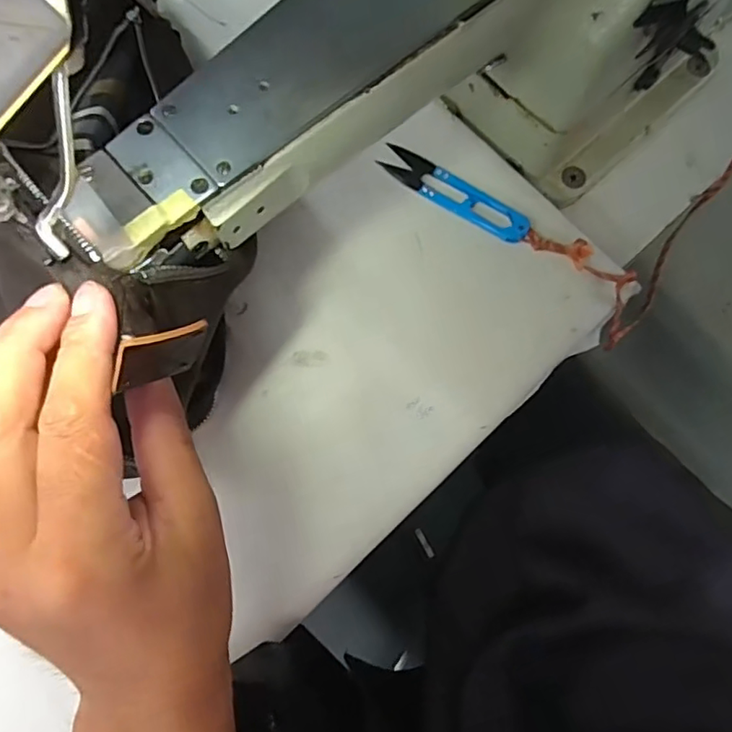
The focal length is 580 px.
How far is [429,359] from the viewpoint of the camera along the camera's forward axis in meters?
0.341

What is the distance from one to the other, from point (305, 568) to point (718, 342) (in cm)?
50.5

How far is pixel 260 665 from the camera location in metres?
0.278

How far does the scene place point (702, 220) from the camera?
561 mm

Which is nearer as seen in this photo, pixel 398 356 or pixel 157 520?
pixel 157 520

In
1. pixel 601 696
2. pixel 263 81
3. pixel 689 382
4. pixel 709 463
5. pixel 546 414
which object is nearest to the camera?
pixel 263 81

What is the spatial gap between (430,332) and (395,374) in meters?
0.033

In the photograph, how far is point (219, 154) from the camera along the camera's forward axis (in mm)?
216

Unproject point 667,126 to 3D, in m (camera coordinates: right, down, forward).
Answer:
(0.197, -0.157, 0.377)

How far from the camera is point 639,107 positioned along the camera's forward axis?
1.236 ft

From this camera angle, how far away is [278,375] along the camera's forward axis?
1.106 feet

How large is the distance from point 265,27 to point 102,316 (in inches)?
5.19

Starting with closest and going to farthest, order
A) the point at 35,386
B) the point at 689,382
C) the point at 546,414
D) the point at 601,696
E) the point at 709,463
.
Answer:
the point at 35,386 < the point at 601,696 < the point at 546,414 < the point at 689,382 < the point at 709,463

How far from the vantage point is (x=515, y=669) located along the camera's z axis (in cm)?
43.5

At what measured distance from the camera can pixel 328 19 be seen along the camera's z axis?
0.231m

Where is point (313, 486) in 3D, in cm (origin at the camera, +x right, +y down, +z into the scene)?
(-2.9, 6.8, 32.4)

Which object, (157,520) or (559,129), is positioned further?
(559,129)

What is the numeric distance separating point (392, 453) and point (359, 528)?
0.147 feet

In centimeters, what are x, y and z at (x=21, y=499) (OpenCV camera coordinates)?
(-10.0, 3.9, 16.7)

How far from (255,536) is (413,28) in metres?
0.256

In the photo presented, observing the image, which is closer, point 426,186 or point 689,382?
point 426,186

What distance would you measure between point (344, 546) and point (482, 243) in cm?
19.3

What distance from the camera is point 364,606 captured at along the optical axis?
1.052m
